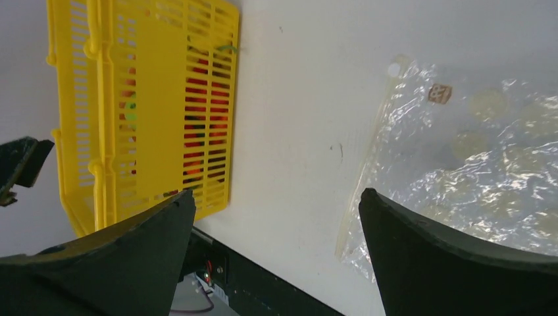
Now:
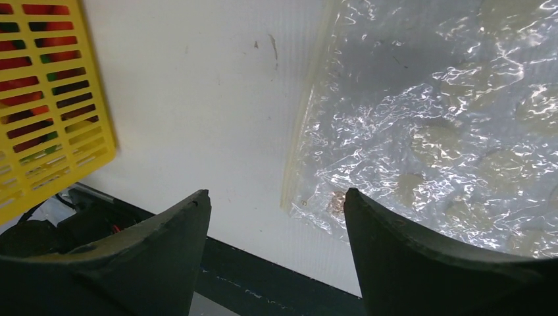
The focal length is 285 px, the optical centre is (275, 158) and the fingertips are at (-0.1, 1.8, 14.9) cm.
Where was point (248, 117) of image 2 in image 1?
[320, 189]
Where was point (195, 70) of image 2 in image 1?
[292, 158]
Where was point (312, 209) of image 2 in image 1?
[356, 258]
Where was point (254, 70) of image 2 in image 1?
[328, 162]
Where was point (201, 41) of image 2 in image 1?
[299, 142]
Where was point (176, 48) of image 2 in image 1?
[283, 144]
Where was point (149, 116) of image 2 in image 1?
[255, 183]
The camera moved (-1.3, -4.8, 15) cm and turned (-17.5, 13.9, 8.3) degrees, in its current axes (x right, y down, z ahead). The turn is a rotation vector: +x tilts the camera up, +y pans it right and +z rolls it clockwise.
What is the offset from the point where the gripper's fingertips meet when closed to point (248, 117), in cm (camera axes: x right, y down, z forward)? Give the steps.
In image 1: (320, 189)
Lens distortion: small
With the camera's turn undone = (320, 189) rotated by (17.5, -13.9, -8.3) degrees = (248, 99)
Disparity in y = 99 − 117 = -18 px
Pixels from centre = 99 − 158 = -59 px
Depth = (focal length × move down − pixels from centre × move ahead) / disparity = (285 × (-4.8) − (-59) × 15) / (-18) = (-1368 − (-885)) / (-18) = -483 / (-18) = 26.8 cm
Right of the camera = (x − centre x) × depth / focal length = (248 − 275) × 26.8 / 285 = -2.5 cm
Down from the camera = (y − centre y) × depth / focal length = (117 − 158) × 26.8 / 285 = -3.9 cm
Offset = (right, down, depth) − fingertips = (-2.5, -3.9, 26.8) − (-0.1, 1.8, 14.9) = (-2.4, -5.7, 11.9) cm
Between the fingers? no
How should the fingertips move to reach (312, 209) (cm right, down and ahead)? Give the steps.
In image 1: (356, 258)
Lens distortion: small
With the camera's turn undone = (356, 258) rotated by (17.5, -13.9, -8.3) degrees = (289, 158)
Disparity in y = 158 − 209 = -51 px
Pixels from centre = 158 − 158 = 0 px
Depth = (focal length × move down − pixels from centre × move ahead) / disparity = (285 × (-4.8) − 0 × 15) / (-51) = (-1368 − 0) / (-51) = -1368 / (-51) = 26.8 cm
Right of the camera = (x − centre x) × depth / focal length = (312 − 275) × 26.8 / 285 = 3.5 cm
Down from the camera = (y − centre y) × depth / focal length = (209 − 158) × 26.8 / 285 = 4.8 cm
Offset = (right, down, depth) − fingertips = (3.5, 4.8, 26.8) − (-0.1, 1.8, 14.9) = (3.6, 3.0, 11.9) cm
Between the fingers? no
